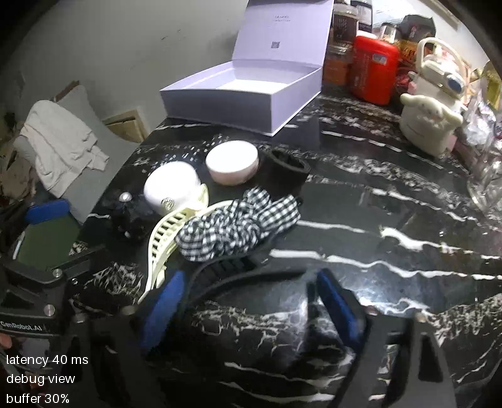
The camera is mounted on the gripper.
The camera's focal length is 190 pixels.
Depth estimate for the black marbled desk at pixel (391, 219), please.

It's about 14.6 cm away.

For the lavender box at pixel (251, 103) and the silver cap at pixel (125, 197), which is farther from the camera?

The lavender box is more distant.

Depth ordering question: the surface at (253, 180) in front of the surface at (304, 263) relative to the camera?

no

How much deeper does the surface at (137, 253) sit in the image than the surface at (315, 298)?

Something like 3.2 cm.

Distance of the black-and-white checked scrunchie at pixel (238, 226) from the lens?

Maybe 13.1 cm.

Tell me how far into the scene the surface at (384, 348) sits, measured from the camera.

Looks like 4.3 cm.

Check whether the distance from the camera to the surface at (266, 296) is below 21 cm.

yes

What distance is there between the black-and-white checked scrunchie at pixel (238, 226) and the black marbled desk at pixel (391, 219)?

It comes to 14.4 cm.

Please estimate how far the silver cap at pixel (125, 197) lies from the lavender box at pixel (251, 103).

About 17.6 cm.

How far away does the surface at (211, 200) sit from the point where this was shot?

The surface at (211, 200) sits about 17.8 cm away.

